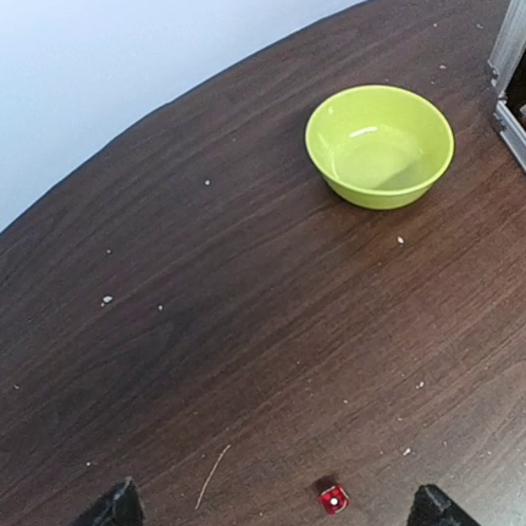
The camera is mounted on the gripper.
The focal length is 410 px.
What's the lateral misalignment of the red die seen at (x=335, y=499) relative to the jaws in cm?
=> 4.1 cm right
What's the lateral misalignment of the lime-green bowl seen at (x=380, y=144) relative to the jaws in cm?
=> 9.1 cm right
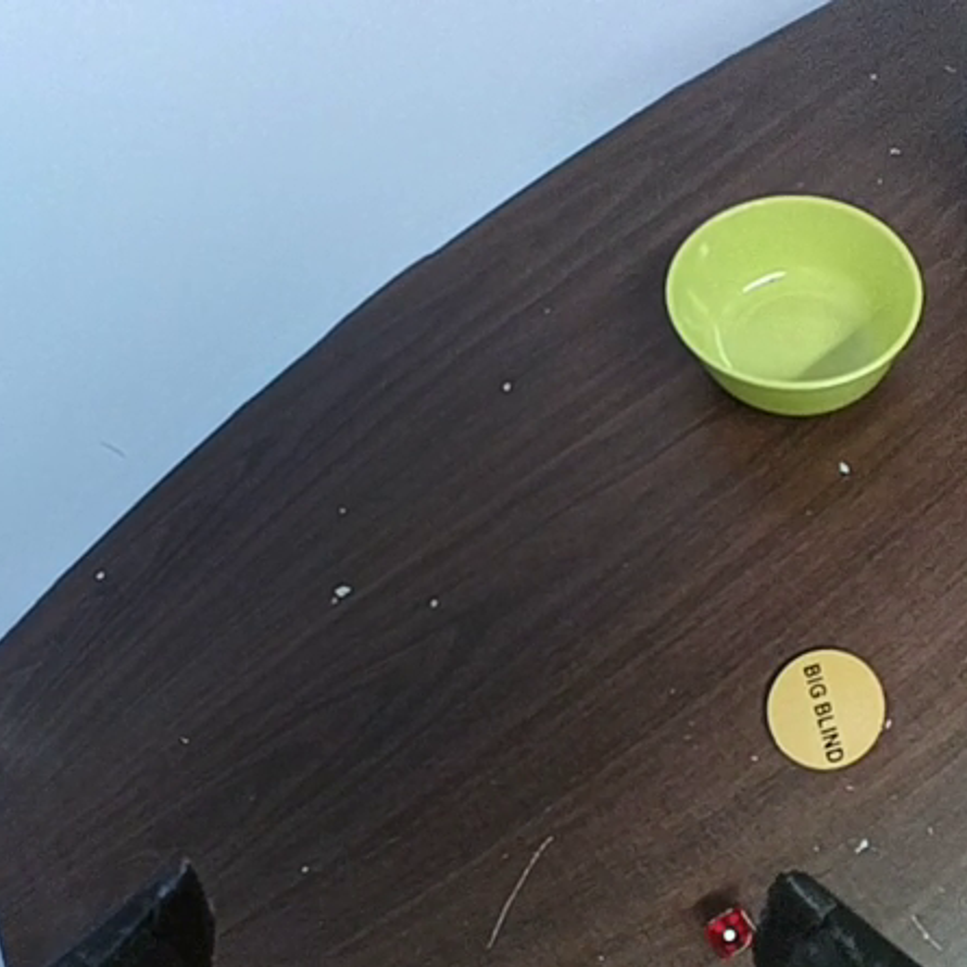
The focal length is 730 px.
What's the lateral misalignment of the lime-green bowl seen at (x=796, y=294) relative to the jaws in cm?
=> 15.4 cm right
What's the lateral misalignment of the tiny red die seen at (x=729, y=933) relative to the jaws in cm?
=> 9.2 cm right
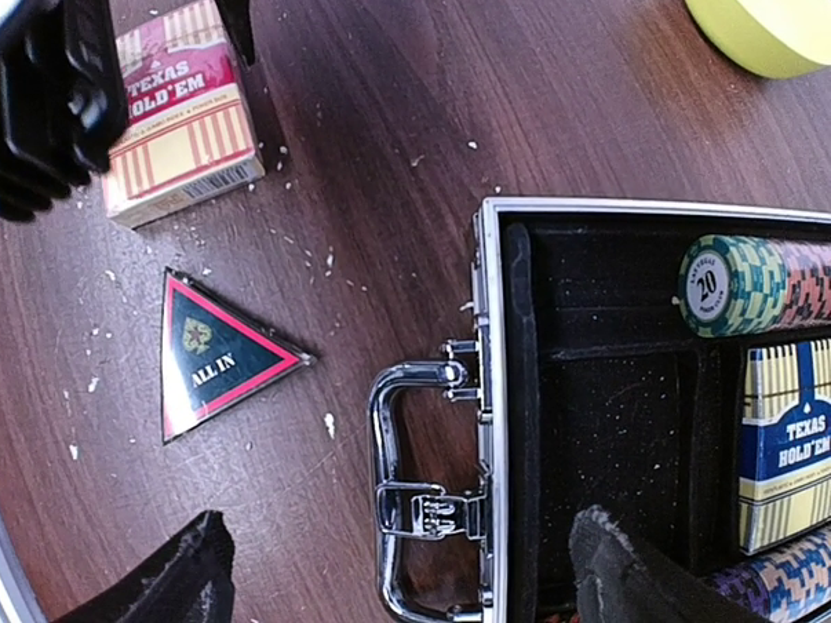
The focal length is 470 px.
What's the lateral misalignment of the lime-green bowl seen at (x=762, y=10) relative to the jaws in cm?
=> 17.4 cm right
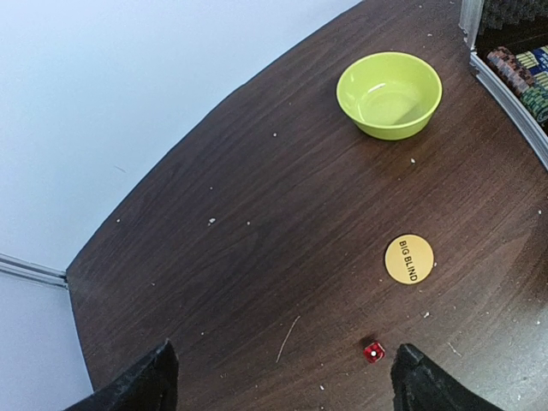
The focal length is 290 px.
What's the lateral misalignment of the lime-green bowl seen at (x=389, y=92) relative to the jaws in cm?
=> 12.6 cm right
